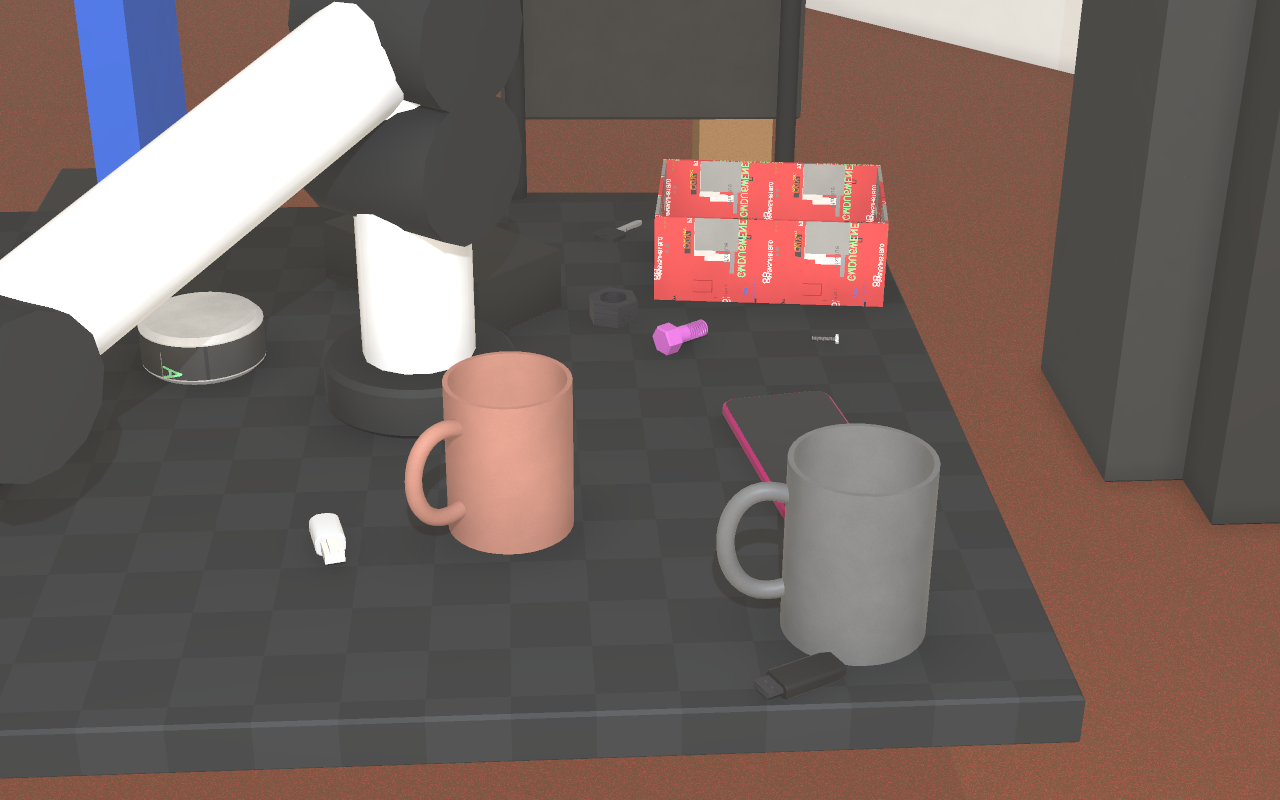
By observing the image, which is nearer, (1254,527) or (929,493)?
(929,493)

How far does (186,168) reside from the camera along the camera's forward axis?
1070 mm

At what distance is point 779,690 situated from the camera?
3.215 ft

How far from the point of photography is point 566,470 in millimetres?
1108

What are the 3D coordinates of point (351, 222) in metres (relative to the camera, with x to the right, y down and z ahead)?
(-0.217, -0.134, 1.441)

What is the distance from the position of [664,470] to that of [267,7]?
171.57 inches

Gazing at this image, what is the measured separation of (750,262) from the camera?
1.412 metres

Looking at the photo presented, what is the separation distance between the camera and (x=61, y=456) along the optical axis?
1.045 m

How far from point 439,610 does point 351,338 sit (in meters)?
0.290

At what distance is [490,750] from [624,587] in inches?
5.53

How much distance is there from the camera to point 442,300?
1.221 metres

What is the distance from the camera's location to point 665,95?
2670mm

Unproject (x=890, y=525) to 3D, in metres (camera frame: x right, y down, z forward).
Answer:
(0.127, 0.064, 0.974)

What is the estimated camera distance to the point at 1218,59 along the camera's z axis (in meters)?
2.638

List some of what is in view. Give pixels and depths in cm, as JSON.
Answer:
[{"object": "bolt", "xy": [676, 336], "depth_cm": 134.1}, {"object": "can", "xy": [203, 338], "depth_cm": 128.5}]

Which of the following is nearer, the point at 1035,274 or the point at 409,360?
the point at 409,360

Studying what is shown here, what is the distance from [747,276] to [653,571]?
1.255 feet

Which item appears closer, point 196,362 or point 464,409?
point 464,409
